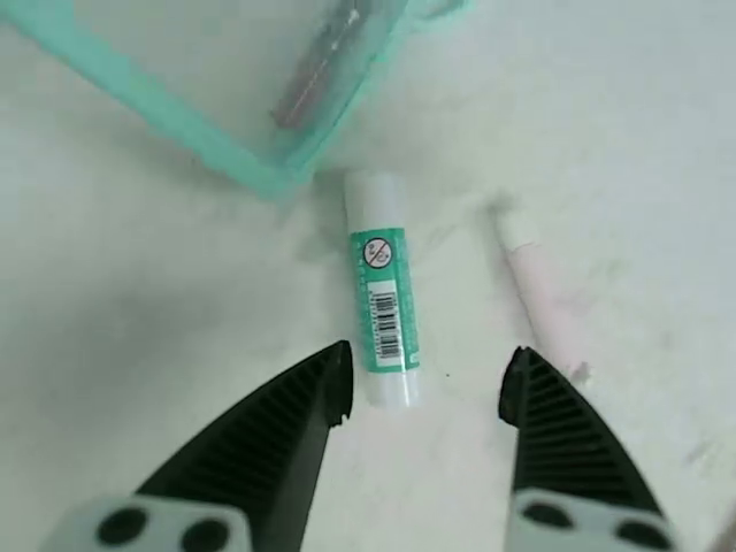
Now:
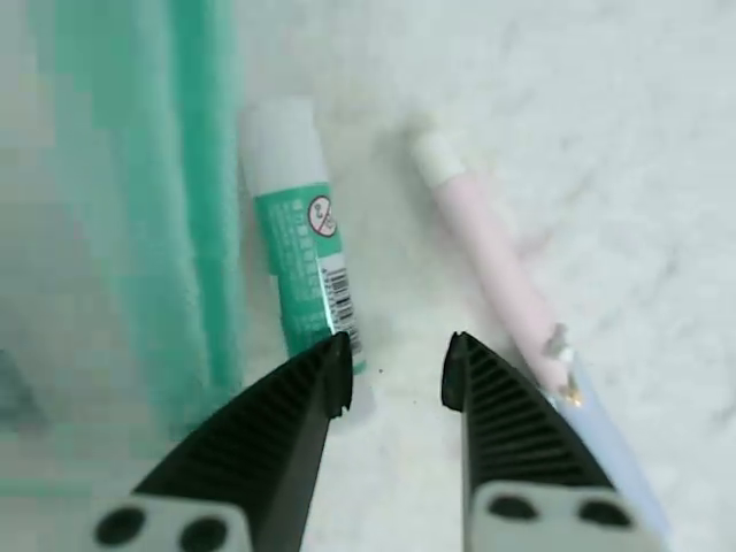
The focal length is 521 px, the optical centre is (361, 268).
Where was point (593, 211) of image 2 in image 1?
[616, 280]
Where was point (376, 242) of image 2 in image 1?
[454, 277]
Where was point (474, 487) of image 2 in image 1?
on the gripper
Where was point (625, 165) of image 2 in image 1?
[643, 249]
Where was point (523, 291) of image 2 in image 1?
[559, 332]
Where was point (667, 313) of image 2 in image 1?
[660, 366]
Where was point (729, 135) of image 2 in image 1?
[722, 239]
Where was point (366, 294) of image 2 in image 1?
[437, 318]
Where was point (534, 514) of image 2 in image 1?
on the gripper
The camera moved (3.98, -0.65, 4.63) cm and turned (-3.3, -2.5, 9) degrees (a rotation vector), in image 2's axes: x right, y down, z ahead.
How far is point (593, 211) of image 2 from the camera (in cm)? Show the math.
Match in image 1: (616, 280)
Lens distortion: small
Corrected for the turn = (616, 280) rotated by (3.3, 2.5, -9) degrees = (642, 207)
Disparity in x = 642 - 593 = 49 px
Pixels from centre = 642 - 361 = 281 px
Depth = (focal length × move right - pixels from centre × move ahead) / disparity = (521 × 3.98 - 281 × 4.63) / 49 = (2073.58 - 1301.03) / 49 = 772.55 / 49 = 15.8 cm
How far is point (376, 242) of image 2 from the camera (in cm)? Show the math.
Match in image 1: (454, 277)
Lens distortion: small
Corrected for the turn = (454, 277) rotated by (3.3, 2.5, -9) degrees = (476, 230)
Disparity in x = 476 - 376 = 100 px
Pixels from centre = 476 - 361 = 115 px
Depth = (focal length × move right - pixels from centre × move ahead) / disparity = (521 × 3.98 - 115 × 4.63) / 100 = (2073.58 - 532.45) / 100 = 1541.13 / 100 = 15.4 cm
